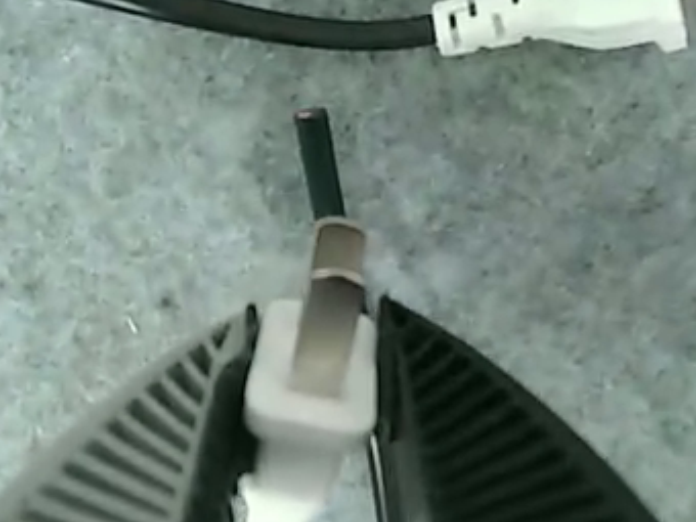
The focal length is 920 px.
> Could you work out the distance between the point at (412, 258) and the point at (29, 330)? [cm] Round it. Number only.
8
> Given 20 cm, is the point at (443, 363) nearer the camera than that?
yes
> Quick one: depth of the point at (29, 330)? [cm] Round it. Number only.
18
